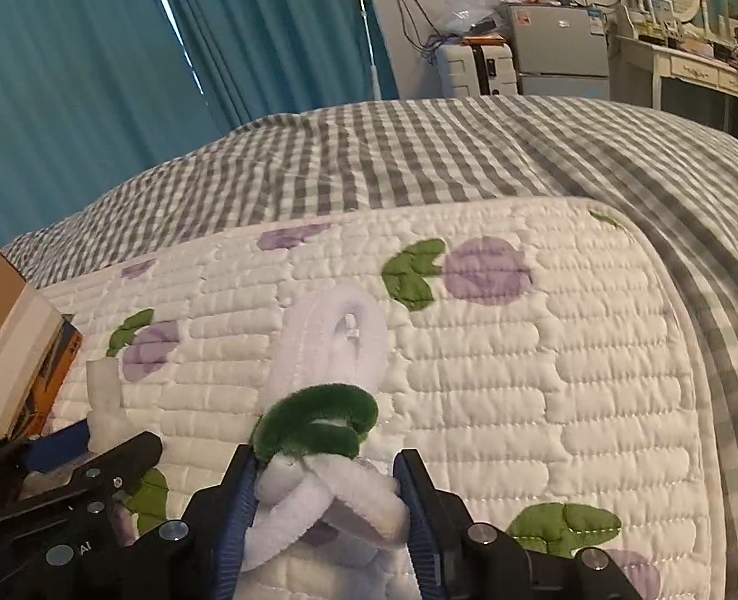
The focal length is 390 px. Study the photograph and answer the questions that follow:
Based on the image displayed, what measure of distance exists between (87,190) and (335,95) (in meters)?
1.279

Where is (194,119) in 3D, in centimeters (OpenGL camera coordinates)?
(-80.9, 91.0, -164.1)

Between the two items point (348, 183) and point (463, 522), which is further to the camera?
point (348, 183)

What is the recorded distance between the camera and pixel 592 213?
0.200 m

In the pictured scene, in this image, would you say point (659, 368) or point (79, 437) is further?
point (79, 437)

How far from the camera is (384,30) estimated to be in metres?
1.551

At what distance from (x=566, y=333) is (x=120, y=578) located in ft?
0.578

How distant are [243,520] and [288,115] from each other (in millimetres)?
438

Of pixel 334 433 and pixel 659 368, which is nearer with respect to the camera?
pixel 334 433

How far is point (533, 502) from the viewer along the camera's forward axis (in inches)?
4.77

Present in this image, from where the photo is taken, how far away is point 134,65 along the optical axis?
1.223 m

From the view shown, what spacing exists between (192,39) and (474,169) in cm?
204.6

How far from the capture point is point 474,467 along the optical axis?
0.136 metres

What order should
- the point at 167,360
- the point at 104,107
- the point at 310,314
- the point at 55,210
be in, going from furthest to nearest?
the point at 104,107 > the point at 55,210 > the point at 167,360 > the point at 310,314

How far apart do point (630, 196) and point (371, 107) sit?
0.986 feet

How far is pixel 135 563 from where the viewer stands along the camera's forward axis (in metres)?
0.052

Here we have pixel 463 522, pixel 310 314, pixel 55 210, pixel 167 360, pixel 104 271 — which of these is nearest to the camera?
pixel 463 522

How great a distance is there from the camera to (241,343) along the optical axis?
0.194m

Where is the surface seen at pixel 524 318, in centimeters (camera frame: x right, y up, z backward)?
(7.0, -0.7, -16.6)

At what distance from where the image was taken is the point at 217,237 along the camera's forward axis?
0.260 metres

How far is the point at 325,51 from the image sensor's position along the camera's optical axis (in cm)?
168.5

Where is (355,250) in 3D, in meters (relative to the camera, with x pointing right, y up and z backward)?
(-0.007, 0.027, -0.212)

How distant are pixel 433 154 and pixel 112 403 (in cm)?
28.5
